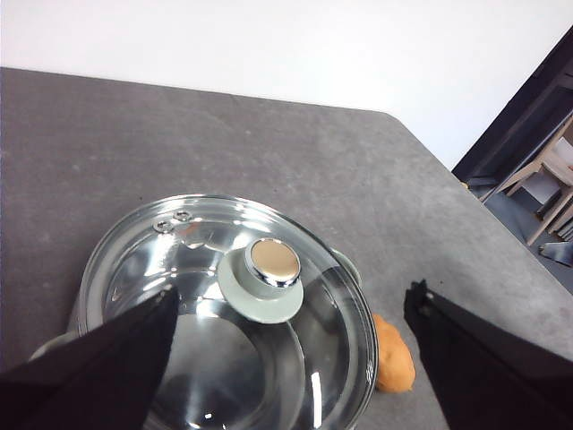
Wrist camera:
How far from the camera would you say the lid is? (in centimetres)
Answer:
About 42.1 cm
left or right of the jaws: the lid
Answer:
Left
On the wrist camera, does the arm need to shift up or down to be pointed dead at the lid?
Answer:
Down
